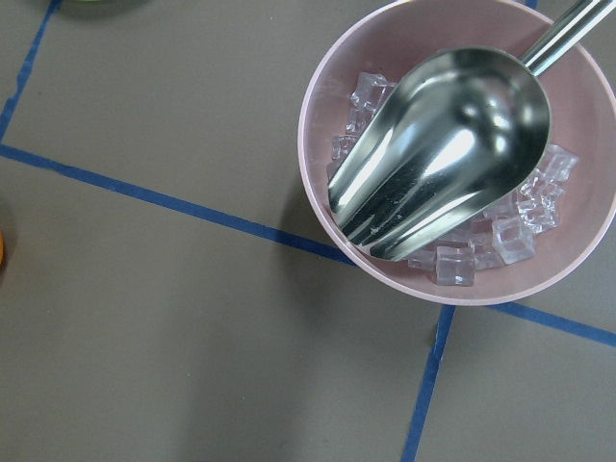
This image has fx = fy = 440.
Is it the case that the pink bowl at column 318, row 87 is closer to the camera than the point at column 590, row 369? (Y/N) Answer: Y.
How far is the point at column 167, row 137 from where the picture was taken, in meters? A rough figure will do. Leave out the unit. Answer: 0.38
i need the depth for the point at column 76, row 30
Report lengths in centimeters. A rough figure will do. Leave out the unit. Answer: 39
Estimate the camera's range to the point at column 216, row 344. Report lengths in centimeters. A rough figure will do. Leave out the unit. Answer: 35
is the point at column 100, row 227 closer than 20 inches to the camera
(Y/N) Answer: Y.
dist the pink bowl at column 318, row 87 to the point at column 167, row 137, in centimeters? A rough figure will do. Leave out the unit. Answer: 15
